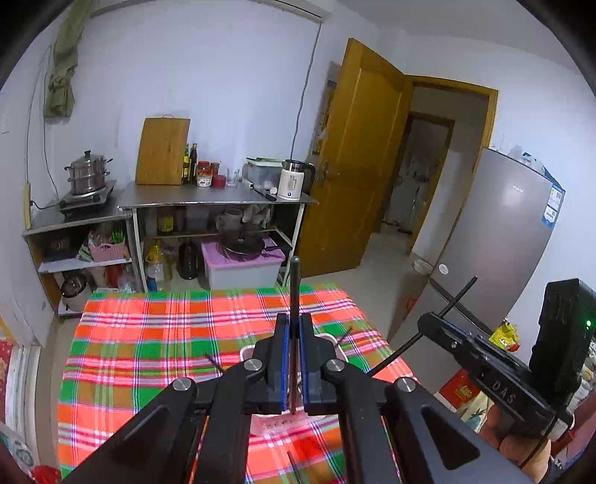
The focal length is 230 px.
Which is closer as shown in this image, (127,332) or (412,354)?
(127,332)

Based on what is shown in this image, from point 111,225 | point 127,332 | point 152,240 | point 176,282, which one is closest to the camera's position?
point 127,332

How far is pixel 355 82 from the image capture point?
1.184 metres

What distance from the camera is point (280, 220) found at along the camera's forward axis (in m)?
1.752

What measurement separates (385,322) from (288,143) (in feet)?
5.304

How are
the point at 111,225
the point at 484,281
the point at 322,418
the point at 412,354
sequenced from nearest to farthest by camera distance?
the point at 322,418
the point at 484,281
the point at 111,225
the point at 412,354

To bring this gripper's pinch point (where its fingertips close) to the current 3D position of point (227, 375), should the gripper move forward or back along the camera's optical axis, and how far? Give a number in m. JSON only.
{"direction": "back", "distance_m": 0.057}

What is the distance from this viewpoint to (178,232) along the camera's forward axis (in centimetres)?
141.0

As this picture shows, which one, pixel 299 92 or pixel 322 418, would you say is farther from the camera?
pixel 299 92

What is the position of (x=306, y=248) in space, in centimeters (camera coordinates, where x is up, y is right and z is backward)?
(9.3, 8.8, -180.0)

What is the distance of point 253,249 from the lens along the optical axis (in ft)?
4.859

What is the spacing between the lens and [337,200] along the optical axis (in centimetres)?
170.1

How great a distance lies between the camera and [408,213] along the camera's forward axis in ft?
12.506

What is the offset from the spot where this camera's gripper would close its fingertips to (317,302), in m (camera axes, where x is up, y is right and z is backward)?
(-0.085, 0.061, -0.507)

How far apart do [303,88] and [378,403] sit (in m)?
1.908

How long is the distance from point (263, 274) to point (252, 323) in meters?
1.033

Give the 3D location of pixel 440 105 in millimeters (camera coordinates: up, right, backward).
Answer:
(2075, 1931, -2062)

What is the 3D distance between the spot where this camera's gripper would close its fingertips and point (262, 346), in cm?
3.7

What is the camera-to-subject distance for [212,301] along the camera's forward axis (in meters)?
0.553

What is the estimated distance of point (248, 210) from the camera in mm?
1614

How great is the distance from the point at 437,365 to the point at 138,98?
2.438m

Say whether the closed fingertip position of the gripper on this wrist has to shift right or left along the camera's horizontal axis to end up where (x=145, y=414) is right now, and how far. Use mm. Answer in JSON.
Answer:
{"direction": "left", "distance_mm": 48}

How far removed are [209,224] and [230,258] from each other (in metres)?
0.332

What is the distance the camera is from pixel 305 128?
1.609 m

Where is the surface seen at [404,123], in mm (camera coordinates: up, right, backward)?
(1216, 968, -1602)

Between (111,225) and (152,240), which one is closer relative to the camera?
(111,225)

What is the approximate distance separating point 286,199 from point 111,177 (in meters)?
1.207
